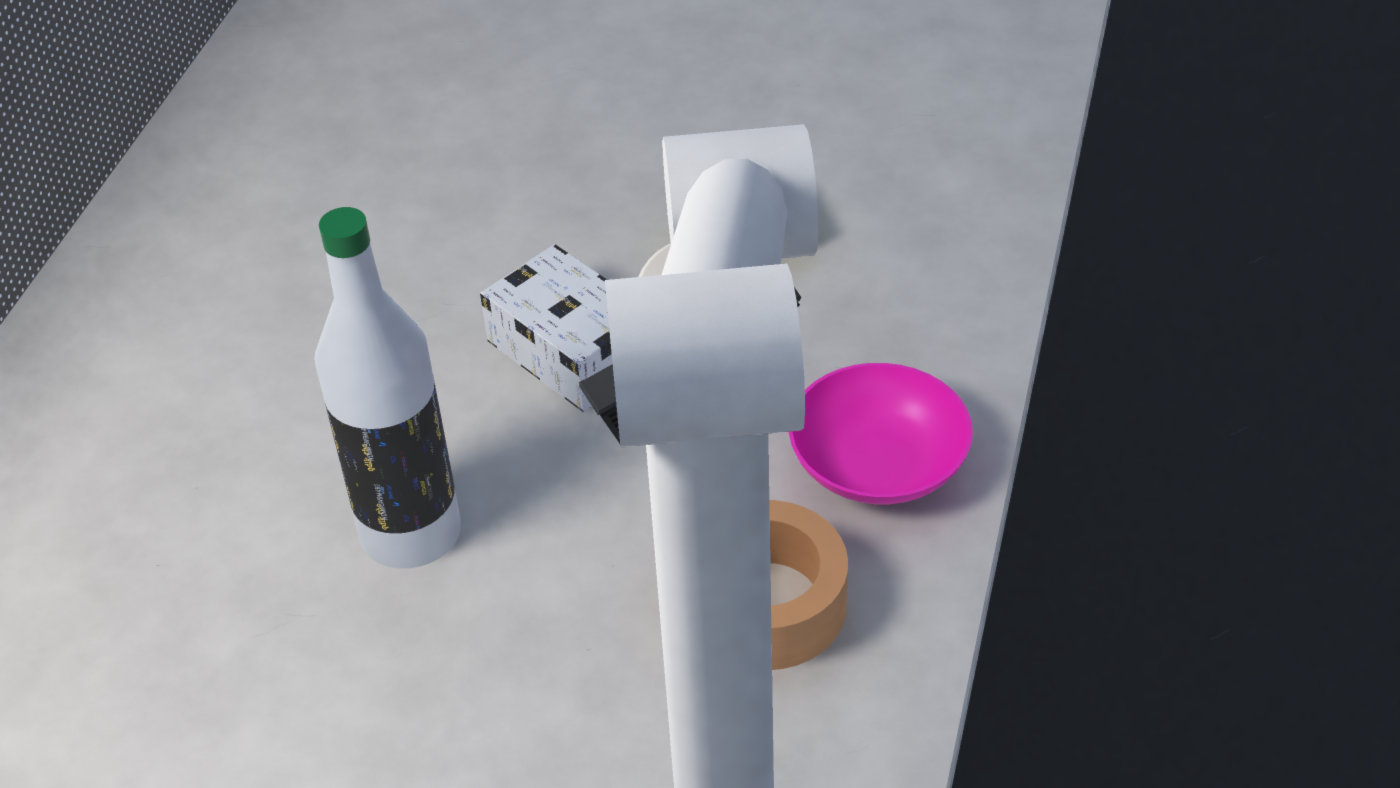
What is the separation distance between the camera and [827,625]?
4.377ft

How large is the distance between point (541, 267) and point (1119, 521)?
106.9 cm

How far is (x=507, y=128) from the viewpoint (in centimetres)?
177.1

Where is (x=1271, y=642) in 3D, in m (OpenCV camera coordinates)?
(0.660, 0.287, 2.238)

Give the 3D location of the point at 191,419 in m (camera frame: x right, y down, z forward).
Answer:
(-0.401, 0.020, 1.528)

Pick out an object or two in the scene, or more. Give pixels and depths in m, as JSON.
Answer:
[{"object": "box", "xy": [551, 321], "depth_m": 1.511}]

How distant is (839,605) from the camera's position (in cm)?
133.7

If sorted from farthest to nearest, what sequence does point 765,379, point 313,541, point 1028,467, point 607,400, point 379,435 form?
point 1028,467 → point 313,541 → point 379,435 → point 607,400 → point 765,379

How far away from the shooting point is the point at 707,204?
30.17 inches

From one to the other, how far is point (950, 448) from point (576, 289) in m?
0.321

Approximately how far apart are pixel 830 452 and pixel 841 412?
0.120ft

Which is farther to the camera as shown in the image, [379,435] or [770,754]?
[379,435]

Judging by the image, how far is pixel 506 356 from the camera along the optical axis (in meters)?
1.565

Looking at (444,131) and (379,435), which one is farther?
(444,131)

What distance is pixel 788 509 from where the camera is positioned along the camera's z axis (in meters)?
1.379

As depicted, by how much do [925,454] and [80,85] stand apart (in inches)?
31.41

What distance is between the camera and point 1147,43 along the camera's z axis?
304.3cm

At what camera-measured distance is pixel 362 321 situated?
1.263 meters
